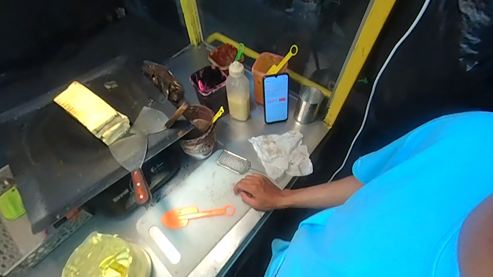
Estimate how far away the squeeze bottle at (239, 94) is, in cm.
74.5
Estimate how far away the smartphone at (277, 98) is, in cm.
75.8
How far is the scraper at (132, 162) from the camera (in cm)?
56.5
